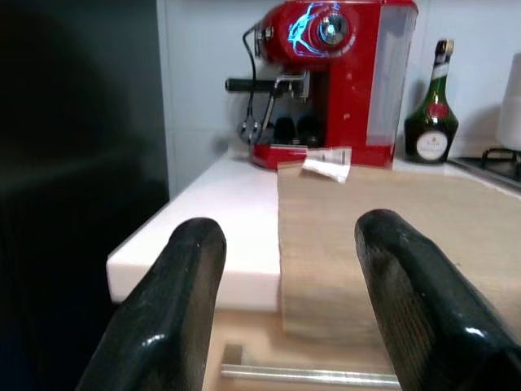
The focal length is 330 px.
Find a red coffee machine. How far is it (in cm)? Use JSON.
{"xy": [340, 52], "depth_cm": 52.0}
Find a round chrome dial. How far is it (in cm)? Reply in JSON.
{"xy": [334, 28], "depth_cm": 50.8}
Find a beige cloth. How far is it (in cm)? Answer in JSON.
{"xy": [473, 220], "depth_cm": 36.1}
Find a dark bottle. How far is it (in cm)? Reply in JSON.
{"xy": [431, 126], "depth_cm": 65.1}
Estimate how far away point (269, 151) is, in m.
0.569
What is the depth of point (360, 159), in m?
0.578
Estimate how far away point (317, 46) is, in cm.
52.1
